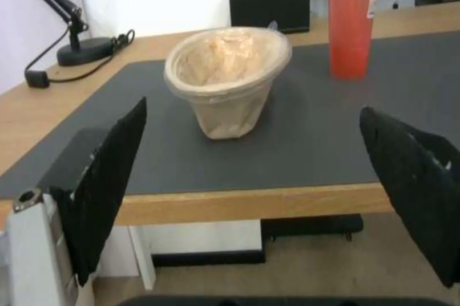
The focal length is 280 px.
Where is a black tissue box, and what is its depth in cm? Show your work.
Pixel: (257, 5)
Edge pixels: (230, 5), (309, 5)
Size in pixels = 309 - 230 = 79 px
Real size ≈ 19.7 cm
Depth = focal length × real size / size in pixels = 280 × 19.7 / 79 = 69.8 cm
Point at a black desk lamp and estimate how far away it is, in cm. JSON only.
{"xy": [91, 50], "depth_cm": 69.9}
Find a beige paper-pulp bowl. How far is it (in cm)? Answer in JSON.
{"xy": [224, 70], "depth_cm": 42.1}
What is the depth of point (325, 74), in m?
0.454
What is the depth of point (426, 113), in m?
0.325
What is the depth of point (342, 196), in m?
0.258
